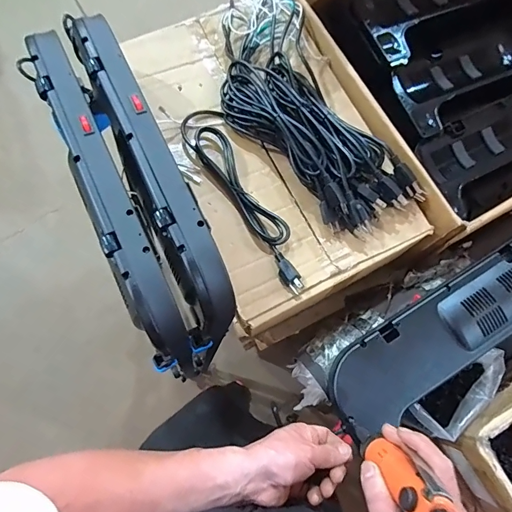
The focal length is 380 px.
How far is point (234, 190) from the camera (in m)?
0.584
